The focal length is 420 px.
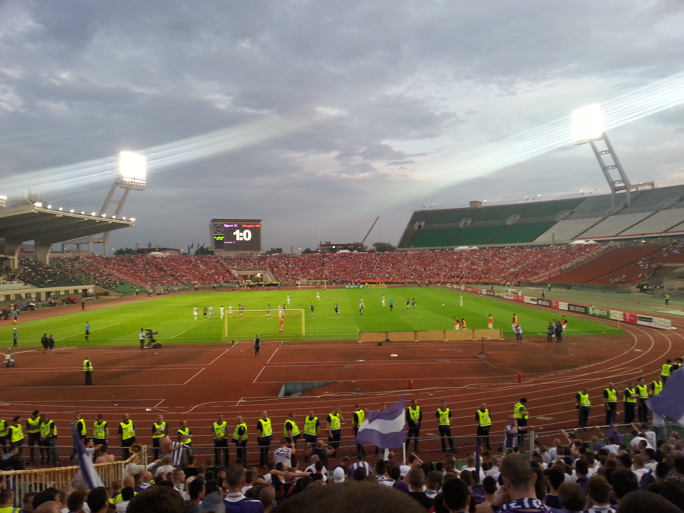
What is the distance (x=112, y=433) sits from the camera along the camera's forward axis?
15633 millimetres

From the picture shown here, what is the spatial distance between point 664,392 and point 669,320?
30.0 meters

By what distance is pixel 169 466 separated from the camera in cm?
852

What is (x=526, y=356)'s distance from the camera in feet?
85.2

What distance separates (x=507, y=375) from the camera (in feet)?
72.2

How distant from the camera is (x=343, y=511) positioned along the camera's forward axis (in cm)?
128

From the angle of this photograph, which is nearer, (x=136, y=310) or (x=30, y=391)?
(x=30, y=391)

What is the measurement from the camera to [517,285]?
73.0 metres

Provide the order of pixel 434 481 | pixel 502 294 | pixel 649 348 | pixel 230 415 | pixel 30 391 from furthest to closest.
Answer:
pixel 502 294, pixel 649 348, pixel 30 391, pixel 230 415, pixel 434 481

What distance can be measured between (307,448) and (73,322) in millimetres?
39168

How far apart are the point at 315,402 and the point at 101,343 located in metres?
21.7

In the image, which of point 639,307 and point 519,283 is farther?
point 519,283

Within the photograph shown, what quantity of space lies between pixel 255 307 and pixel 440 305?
22197mm

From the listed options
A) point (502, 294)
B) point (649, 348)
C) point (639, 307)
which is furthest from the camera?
point (502, 294)

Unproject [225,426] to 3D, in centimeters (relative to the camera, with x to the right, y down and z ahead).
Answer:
(-362, 529, 1311)

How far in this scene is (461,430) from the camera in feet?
50.6

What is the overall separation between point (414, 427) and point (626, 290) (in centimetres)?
5518

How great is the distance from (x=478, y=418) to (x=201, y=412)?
431 inches

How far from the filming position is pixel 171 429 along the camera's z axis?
1559cm

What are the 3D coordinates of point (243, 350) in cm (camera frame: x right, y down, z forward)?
(-670, 637, 2880)

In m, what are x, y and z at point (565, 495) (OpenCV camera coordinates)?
(2.15, 2.29, 4.06)

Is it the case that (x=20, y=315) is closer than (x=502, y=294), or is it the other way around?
(x=20, y=315)

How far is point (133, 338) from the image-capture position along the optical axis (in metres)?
33.4
